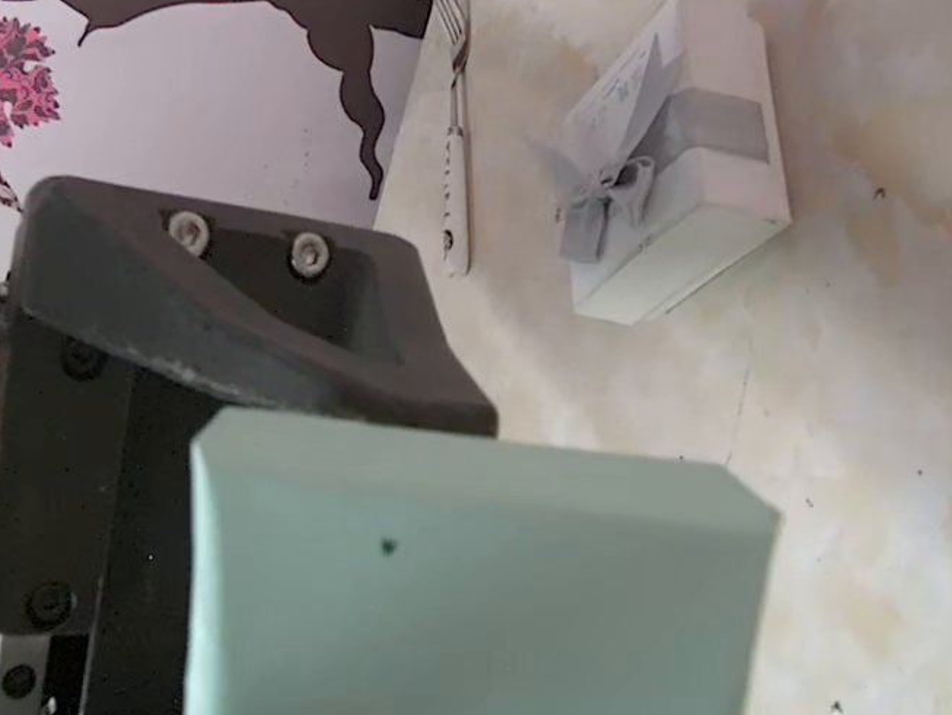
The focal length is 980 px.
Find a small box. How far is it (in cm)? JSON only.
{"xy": [668, 143], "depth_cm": 28.9}
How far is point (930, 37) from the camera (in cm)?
25.4
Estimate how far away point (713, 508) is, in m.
0.083
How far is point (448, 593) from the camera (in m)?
0.082
